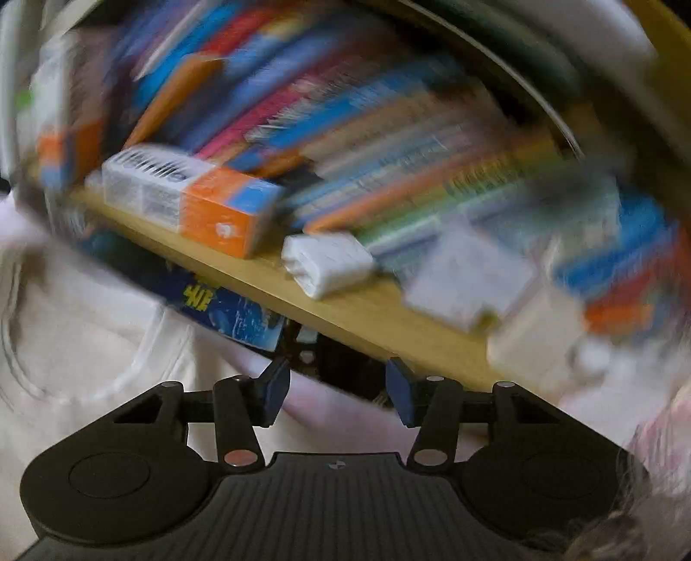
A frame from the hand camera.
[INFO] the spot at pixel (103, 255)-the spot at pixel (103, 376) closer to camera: the spot at pixel (103, 376)
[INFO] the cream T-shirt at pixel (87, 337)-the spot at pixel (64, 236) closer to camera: the cream T-shirt at pixel (87, 337)
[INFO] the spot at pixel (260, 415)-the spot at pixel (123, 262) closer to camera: the spot at pixel (260, 415)
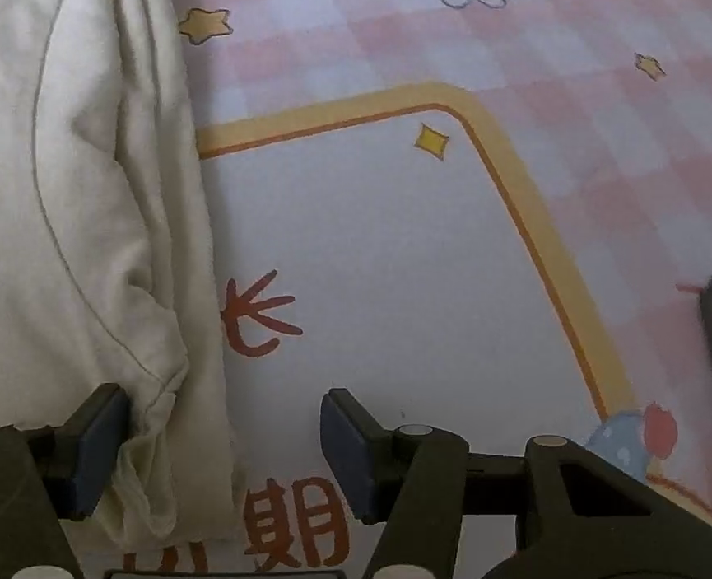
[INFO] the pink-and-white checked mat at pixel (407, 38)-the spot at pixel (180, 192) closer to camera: the spot at pixel (180, 192)
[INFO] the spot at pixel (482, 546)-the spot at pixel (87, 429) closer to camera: the spot at pixel (87, 429)
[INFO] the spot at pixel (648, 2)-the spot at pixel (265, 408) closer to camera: the spot at pixel (265, 408)
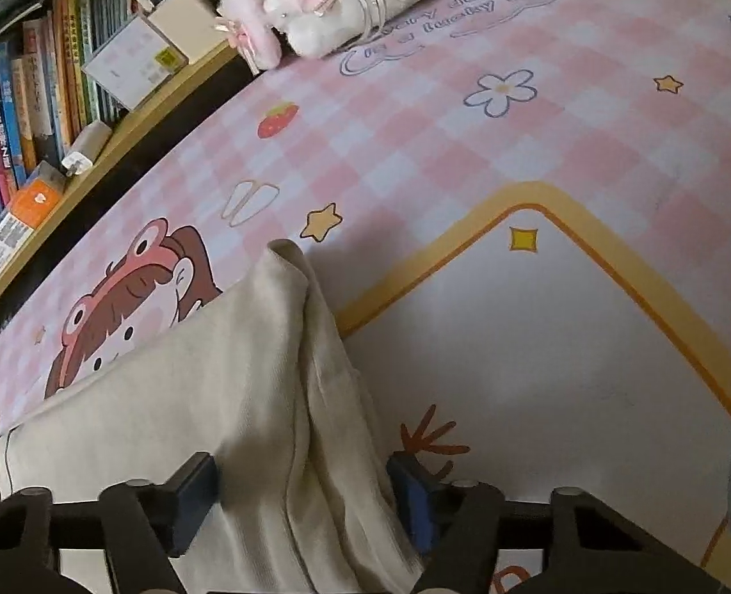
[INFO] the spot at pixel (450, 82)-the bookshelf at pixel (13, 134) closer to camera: the spot at pixel (450, 82)
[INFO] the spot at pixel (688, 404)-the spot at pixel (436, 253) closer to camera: the spot at pixel (688, 404)
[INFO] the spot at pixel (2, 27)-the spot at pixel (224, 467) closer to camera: the spot at pixel (224, 467)
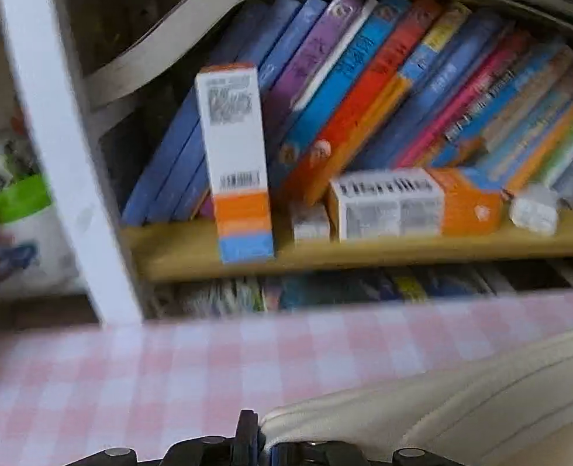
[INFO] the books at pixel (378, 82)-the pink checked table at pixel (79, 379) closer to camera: the pink checked table
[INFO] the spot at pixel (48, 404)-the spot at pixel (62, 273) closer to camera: the spot at pixel (48, 404)
